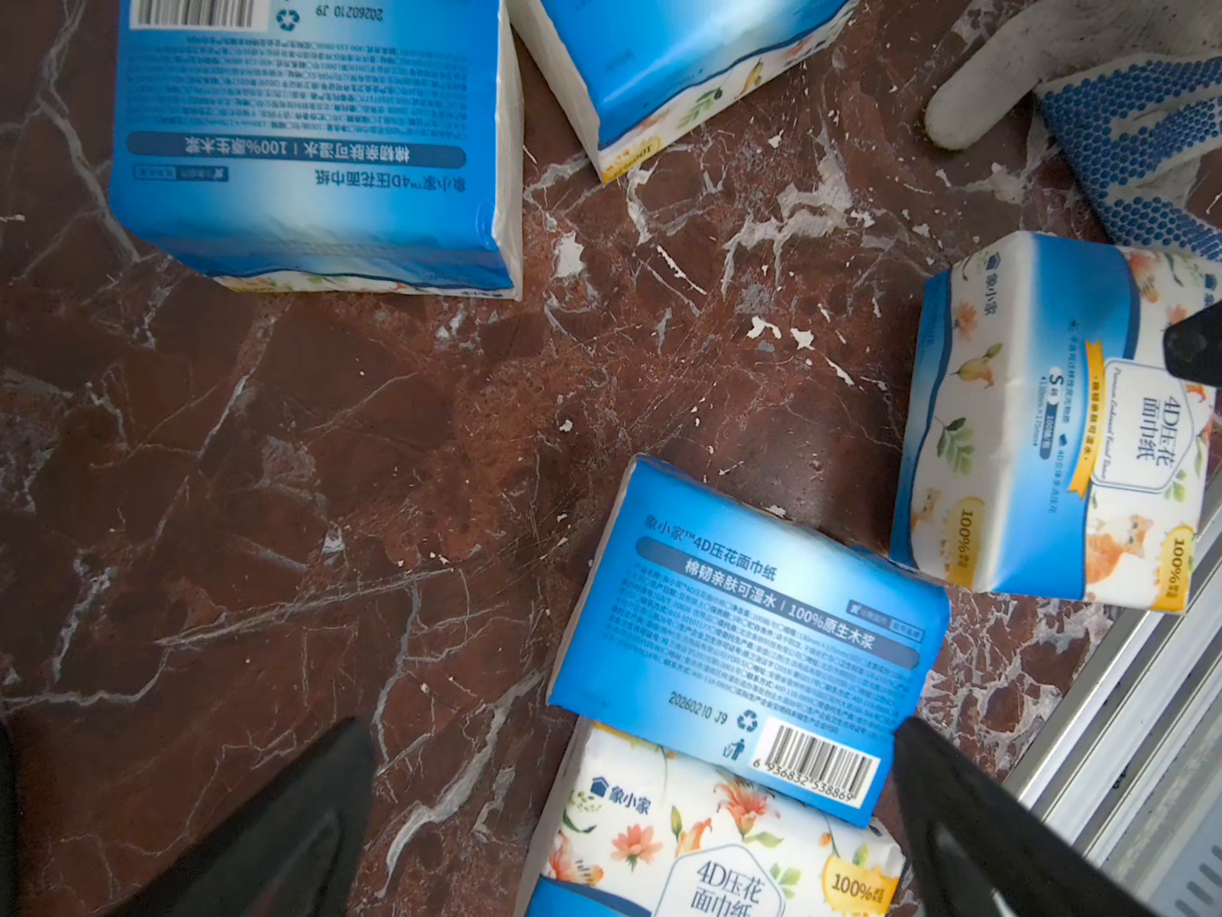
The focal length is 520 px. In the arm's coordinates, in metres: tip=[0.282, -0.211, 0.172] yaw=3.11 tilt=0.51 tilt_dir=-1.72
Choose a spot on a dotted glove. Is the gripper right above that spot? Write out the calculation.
Dotted glove: pixel (1146, 134)
Going straight down, the gripper lands at: (622, 616)
Gap right in the image ≈ 0.256 m
Gap up in the image ≈ 0.200 m
Image right, in the arm's axes = (cos(yaw), sin(yaw)) = (cos(3.11), sin(3.11)) = (-1.000, 0.032)
Image up, in the arm's axes = (-sin(yaw), cos(yaw)) = (-0.032, -1.000)
Move = gap right * image right + gap up * image up = 0.256 * (-1.000, 0.032) + 0.200 * (-0.032, -1.000) = (-0.262, -0.192) m
Goal = tip + move = (0.282, -0.211) + (-0.262, -0.192) = (0.020, -0.403) m
Length of the move = sqrt((-0.262)^2 + (-0.192)^2) = 0.325 m
Lined up (within 0.02 m)? 0.325 >= 0.02, so no
